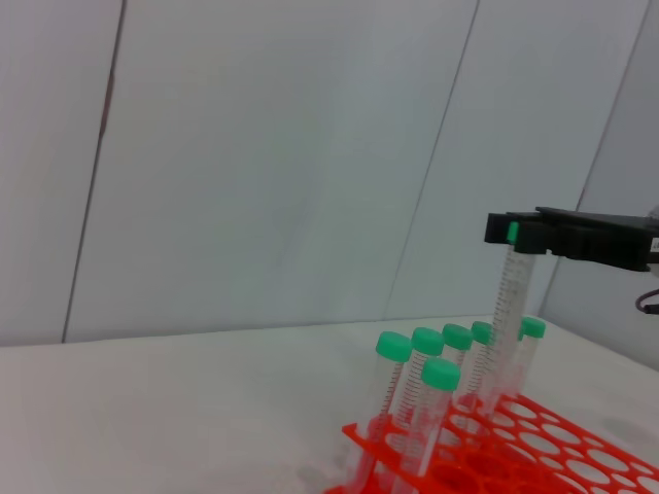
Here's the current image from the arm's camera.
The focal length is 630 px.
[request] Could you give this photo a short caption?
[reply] Robot gripper handling a capped tube
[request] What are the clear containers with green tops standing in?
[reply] A red rack
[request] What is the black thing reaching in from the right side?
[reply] A gripper
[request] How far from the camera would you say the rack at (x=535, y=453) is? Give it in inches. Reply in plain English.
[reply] The camera is separated from the rack at (x=535, y=453) by 16.9 inches.
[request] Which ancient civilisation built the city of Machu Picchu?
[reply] Machu Picchu was built by the Inca civilisation in the fifteenth century.
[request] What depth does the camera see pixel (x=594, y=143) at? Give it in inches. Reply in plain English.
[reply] From the viewpoint of this photo, pixel (x=594, y=143) is 36.8 inches away.
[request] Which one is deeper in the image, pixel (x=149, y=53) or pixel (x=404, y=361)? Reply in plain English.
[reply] Between pixel (x=404, y=361) and pixel (x=149, y=53), the object deeper in the scene is pixel (x=149, y=53).
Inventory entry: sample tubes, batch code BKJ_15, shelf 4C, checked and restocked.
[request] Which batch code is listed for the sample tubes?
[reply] The batch code listed for the sample tubes is BKJ_15.
